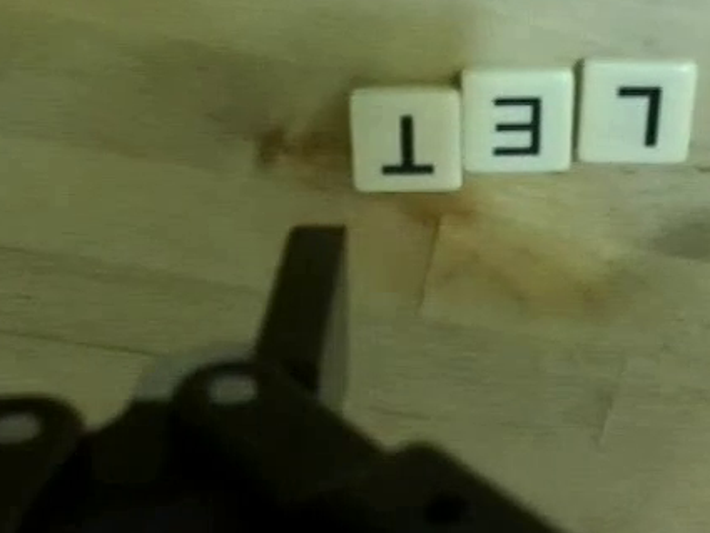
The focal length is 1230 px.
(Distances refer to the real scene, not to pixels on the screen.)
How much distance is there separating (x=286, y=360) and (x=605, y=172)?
0.104 metres

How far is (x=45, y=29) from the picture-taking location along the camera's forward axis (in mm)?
204

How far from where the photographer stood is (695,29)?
19.8 centimetres

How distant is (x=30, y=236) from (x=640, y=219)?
11.0 centimetres

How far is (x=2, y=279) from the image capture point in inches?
9.14

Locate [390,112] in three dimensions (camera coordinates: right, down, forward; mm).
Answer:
(6, -26, 208)

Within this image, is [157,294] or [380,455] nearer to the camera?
[380,455]

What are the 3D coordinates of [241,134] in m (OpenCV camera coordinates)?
(-0.020, -0.023, 0.213)

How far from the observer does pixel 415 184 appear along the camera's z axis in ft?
0.703

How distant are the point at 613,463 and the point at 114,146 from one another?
0.118 metres

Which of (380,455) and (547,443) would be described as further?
(547,443)

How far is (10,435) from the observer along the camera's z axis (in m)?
0.110

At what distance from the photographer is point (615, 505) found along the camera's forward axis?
257 millimetres

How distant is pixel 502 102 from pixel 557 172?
0.018m

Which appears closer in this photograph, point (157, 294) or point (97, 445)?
point (97, 445)

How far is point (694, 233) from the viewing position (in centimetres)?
22.0

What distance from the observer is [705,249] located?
0.727ft

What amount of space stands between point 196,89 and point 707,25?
87 millimetres

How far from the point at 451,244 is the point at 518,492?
0.062 m

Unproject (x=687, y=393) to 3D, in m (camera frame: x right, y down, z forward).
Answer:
(0.065, 0.025, 0.240)

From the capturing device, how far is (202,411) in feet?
0.375
